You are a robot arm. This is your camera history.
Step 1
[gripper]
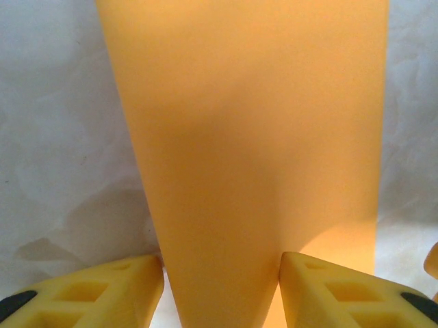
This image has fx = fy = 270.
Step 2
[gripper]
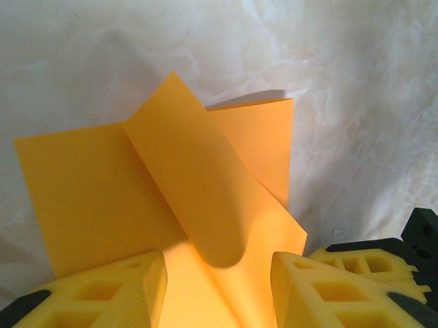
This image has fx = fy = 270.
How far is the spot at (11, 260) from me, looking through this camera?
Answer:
6.6 centimeters
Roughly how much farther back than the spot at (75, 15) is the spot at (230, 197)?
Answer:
3.6 centimeters
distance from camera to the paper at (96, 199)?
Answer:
7.5 centimeters
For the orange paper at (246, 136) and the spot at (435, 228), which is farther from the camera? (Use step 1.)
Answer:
the spot at (435, 228)
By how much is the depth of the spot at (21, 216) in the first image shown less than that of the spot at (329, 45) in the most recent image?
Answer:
5.3 centimeters
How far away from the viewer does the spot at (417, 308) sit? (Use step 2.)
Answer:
5.8 centimeters
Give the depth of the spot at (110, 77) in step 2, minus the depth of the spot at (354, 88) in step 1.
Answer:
-2.1 centimeters
